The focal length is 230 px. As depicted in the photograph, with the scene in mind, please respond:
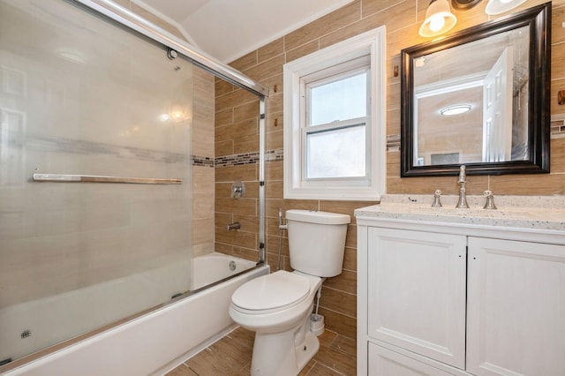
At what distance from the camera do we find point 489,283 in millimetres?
786

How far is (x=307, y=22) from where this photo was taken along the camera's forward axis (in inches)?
67.6

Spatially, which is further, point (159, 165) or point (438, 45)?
point (159, 165)

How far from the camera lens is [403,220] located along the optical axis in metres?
0.93

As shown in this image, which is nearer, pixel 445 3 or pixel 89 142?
pixel 445 3

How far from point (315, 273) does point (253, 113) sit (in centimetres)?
138

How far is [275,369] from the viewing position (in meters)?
1.15

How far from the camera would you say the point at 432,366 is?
0.88 m

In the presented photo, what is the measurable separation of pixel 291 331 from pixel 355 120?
1.35 m

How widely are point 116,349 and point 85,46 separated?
1.68m

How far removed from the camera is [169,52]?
145cm

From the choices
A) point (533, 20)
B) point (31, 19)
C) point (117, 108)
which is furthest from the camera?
point (117, 108)

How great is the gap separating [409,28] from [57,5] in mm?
1981

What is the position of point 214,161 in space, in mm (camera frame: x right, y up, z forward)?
(-679, 258, 2326)

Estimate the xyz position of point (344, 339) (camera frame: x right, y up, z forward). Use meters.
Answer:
(0.41, -0.99, 1.53)

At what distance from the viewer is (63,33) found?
133 centimetres

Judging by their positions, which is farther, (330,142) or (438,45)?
(330,142)

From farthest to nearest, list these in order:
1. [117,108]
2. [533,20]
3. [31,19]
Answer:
[117,108], [31,19], [533,20]

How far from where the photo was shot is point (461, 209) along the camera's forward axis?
3.36ft

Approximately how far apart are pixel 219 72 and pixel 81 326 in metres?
1.66

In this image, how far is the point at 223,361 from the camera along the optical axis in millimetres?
1330

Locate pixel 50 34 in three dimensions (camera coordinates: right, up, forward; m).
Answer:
(-1.29, 0.85, 1.30)

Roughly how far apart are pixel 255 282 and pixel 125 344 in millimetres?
659
